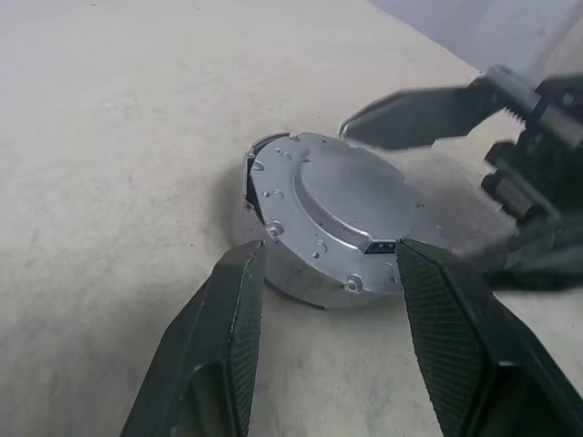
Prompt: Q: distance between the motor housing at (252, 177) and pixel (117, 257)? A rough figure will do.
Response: 6 cm

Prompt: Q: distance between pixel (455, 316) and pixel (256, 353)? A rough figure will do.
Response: 5 cm

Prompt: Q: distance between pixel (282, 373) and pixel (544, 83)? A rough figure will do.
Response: 15 cm

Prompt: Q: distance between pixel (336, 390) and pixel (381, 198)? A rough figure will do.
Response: 8 cm

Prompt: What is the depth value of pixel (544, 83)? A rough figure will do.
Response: 14 cm

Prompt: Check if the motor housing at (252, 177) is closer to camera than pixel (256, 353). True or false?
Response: false

